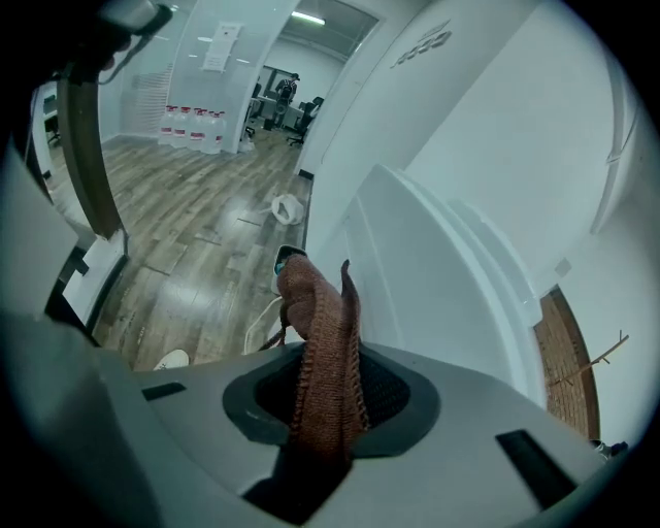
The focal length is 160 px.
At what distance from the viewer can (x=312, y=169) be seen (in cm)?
197.6

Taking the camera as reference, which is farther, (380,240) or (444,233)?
(380,240)

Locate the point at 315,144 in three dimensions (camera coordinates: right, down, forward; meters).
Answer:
(-0.228, -1.567, 1.720)

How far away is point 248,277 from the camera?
867mm

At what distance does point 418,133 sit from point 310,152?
1983 millimetres

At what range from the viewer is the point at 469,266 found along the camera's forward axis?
0.209 feet

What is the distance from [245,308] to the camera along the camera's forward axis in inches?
29.94

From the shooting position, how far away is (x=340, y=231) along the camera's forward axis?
221 millimetres

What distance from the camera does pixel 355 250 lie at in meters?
0.168

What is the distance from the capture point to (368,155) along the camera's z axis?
52.6cm

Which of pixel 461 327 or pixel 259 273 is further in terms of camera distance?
pixel 259 273

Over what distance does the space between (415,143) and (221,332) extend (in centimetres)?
102.4

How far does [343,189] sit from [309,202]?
986 mm

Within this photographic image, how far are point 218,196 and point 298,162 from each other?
4.155ft

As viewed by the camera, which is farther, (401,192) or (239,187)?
(239,187)

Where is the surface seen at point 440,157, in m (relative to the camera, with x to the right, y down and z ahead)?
(0.256, -0.257, 0.281)

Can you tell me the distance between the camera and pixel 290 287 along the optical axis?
110mm

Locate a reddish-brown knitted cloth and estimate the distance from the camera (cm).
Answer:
(323, 341), 8.0 cm
